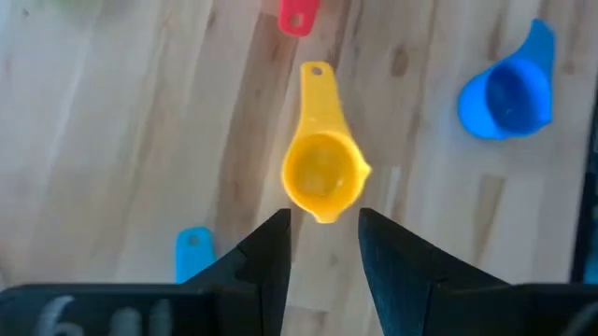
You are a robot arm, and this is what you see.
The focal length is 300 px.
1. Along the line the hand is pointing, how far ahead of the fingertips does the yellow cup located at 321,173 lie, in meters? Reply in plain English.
The axial distance from the jaws to the yellow cup located at 321,173 is 0.18 meters.
